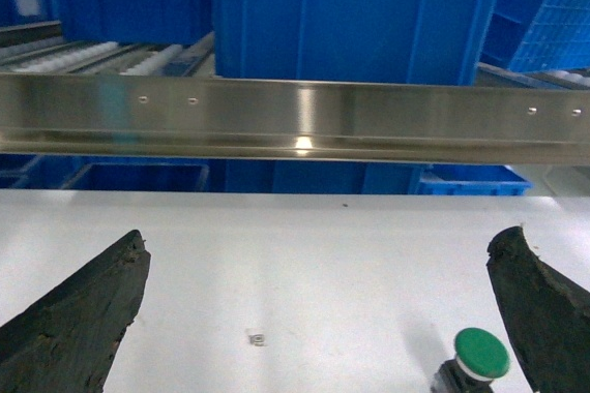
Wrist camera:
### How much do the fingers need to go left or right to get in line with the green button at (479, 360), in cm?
13.0 centimetres right

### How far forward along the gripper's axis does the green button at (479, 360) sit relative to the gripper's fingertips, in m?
0.107 metres

